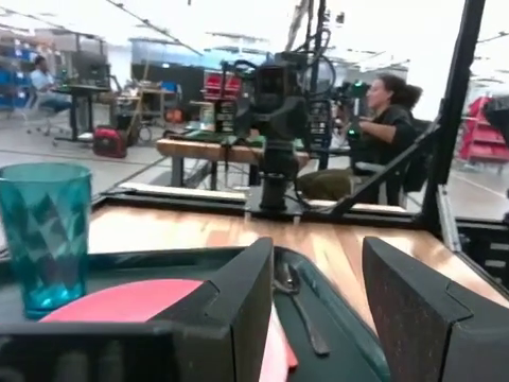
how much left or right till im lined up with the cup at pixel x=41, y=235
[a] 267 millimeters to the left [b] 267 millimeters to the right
a
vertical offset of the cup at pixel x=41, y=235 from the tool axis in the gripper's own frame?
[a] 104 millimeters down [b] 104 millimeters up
a
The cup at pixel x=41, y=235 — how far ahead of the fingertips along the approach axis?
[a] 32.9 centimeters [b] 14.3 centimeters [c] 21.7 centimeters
c
